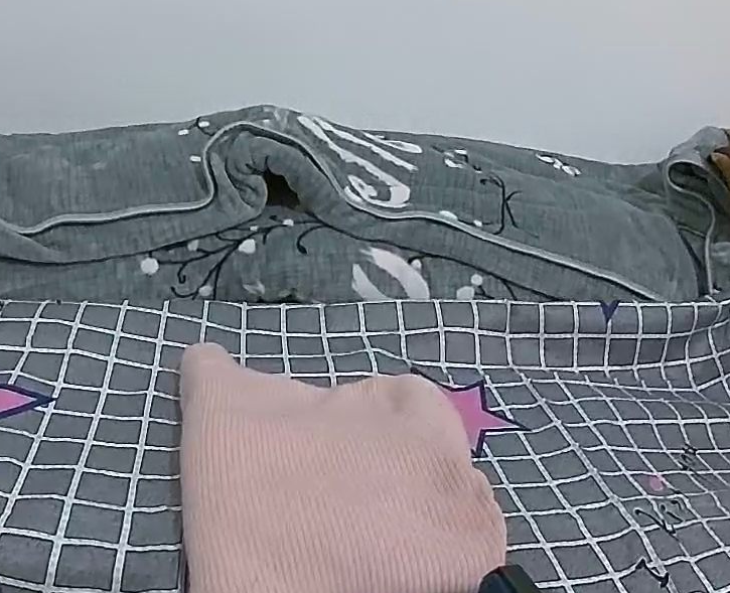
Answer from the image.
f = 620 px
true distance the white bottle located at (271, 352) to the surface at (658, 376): not in the image
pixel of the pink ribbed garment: (330, 494)
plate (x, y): not in this picture
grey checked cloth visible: yes
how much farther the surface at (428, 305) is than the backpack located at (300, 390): backpack not found
